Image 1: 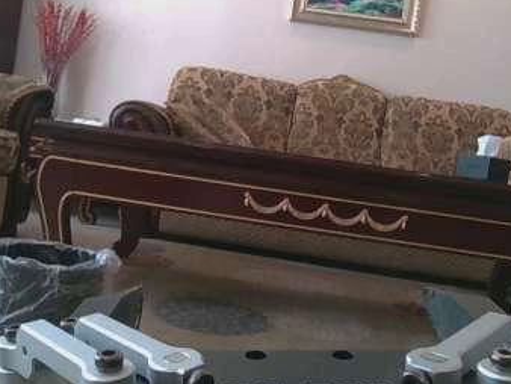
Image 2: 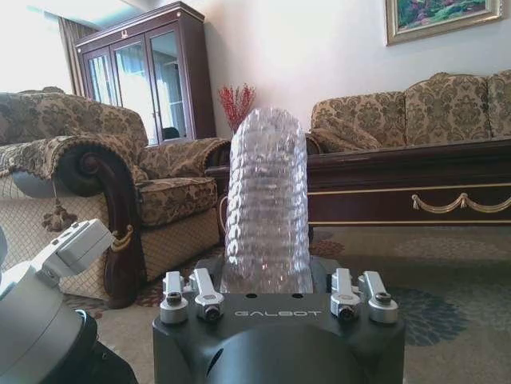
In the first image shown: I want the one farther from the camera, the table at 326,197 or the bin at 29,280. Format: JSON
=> {"estimate": "table"}
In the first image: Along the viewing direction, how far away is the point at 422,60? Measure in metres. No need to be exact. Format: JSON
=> {"estimate_m": 3.7}
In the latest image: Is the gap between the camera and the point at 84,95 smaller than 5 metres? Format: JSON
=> {"estimate": true}
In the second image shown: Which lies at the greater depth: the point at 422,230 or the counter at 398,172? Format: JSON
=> {"estimate": "point at 422,230"}
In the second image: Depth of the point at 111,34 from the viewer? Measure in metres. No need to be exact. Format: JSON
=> {"estimate_m": 3.4}
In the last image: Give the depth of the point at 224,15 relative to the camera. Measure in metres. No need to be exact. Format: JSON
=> {"estimate_m": 3.3}
